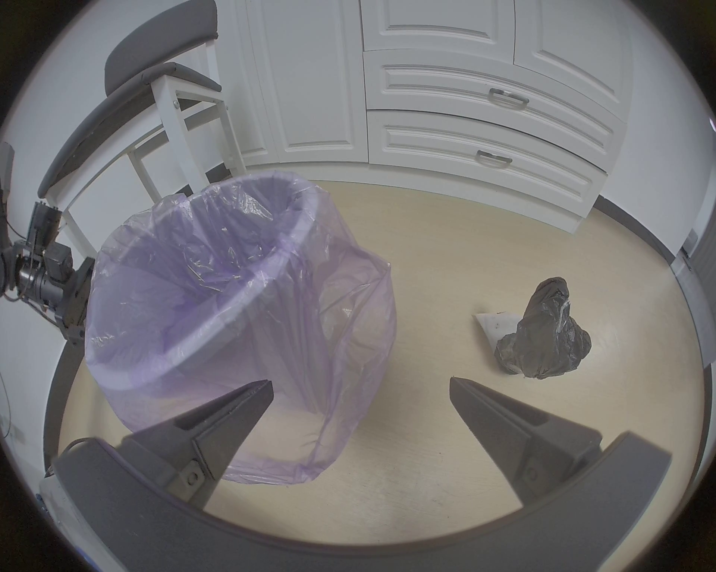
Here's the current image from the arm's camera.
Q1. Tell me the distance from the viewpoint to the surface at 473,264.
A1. Approximately 39.7 cm

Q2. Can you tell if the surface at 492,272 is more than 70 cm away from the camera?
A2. Nope

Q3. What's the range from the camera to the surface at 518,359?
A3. Approximately 19.7 cm

